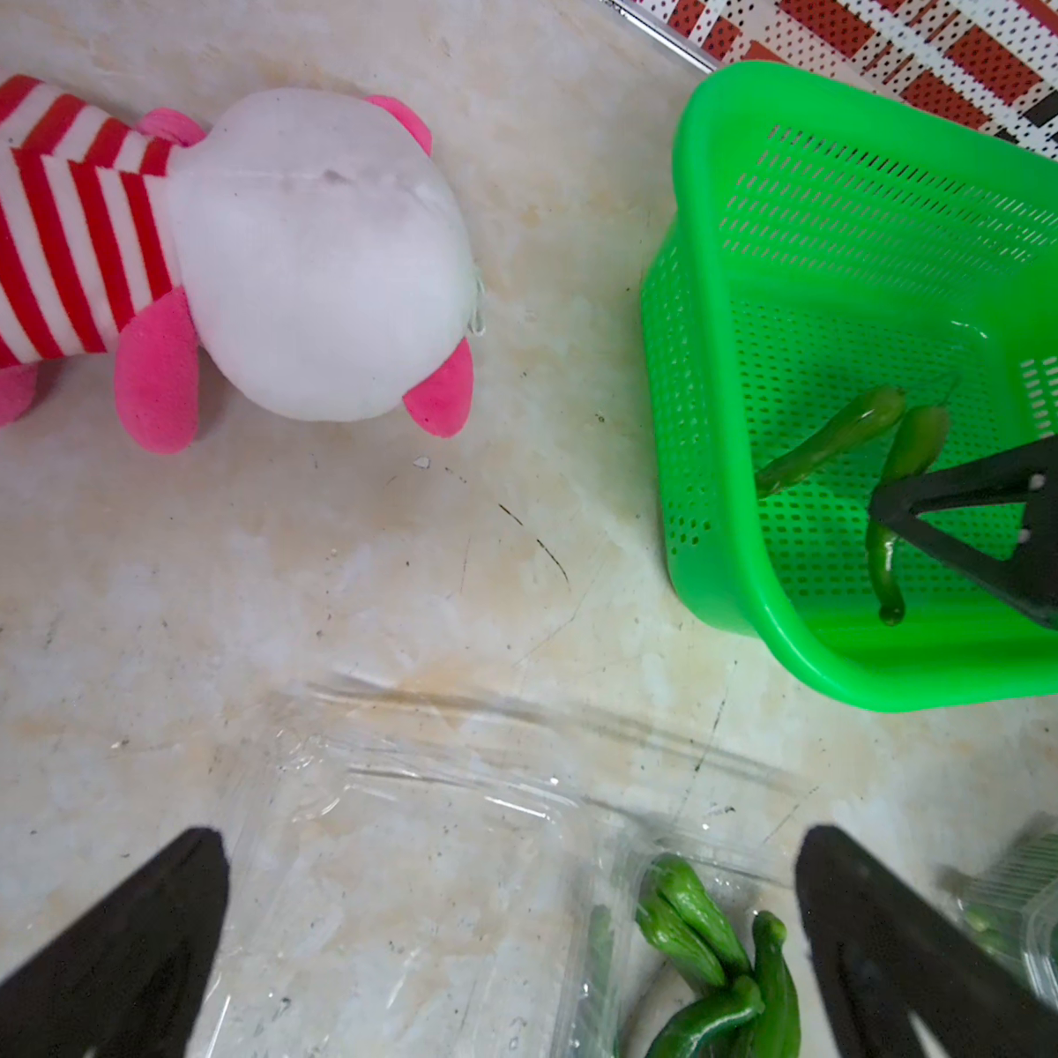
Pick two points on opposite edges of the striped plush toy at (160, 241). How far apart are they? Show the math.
Real span ~ 11.8 cm
Edge pixels: (142, 445), (172, 112)
Apparent span = sqrt((172 - 142)**2 + (445 - 112)**2) = 334 px
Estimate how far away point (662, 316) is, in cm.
29.3
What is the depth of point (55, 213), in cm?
17.4
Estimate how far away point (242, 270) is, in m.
0.193
